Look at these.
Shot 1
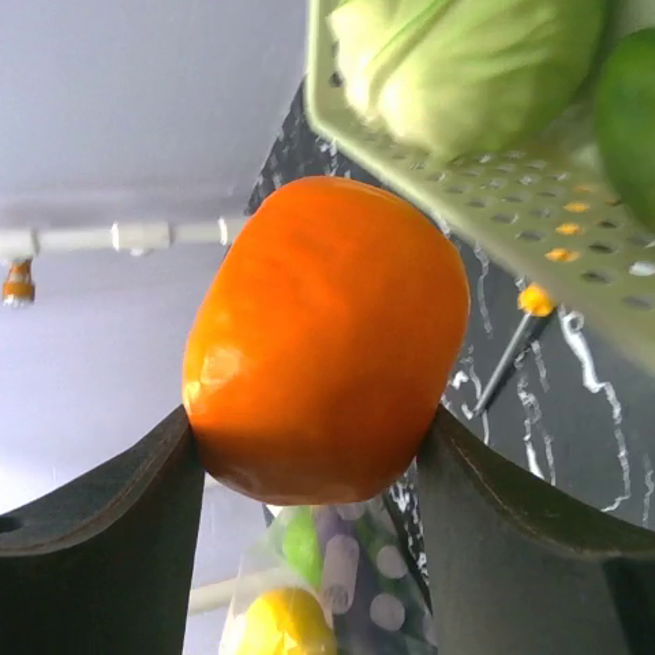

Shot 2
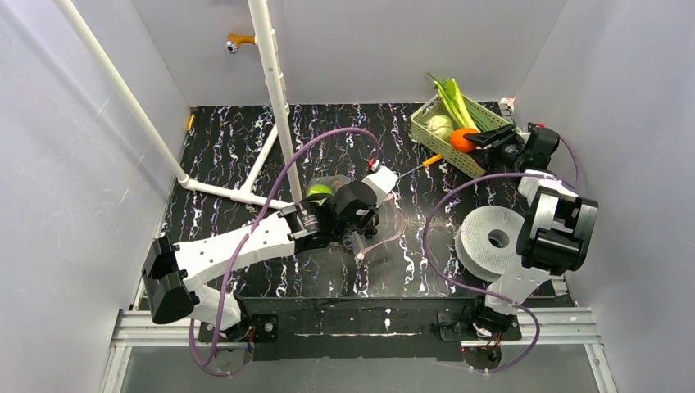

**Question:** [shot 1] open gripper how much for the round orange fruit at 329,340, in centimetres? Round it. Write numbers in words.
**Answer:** Five centimetres.

